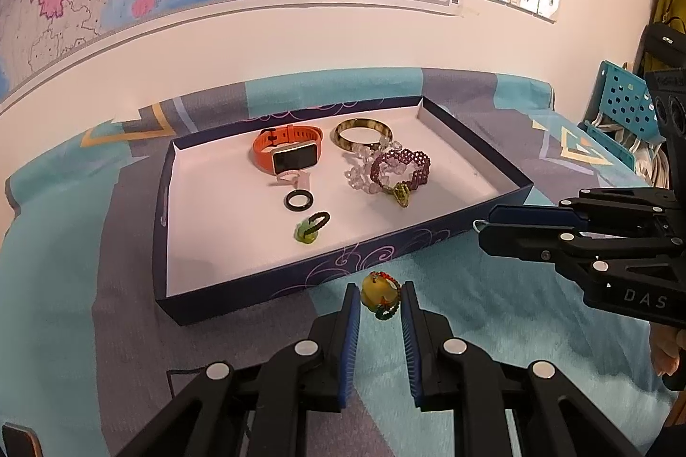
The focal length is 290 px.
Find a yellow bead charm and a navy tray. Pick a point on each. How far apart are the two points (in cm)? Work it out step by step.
Yellow bead charm: at (376, 294), depth ≈ 12.1 cm
Navy tray: at (299, 277), depth ≈ 16.3 cm
Offset in the image plane ≈ 4.4 cm
Depth offset = 16.3 − 12.1 = 4.2 cm
Straight-line distance = √(offset in the image plane² + depth offset²) = √(4.4² + 4.2²) = 6.1 cm
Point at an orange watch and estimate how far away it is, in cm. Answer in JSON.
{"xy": [288, 149], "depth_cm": 23.7}
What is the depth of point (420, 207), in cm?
24.0
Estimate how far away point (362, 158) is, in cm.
27.9
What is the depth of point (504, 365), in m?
0.072
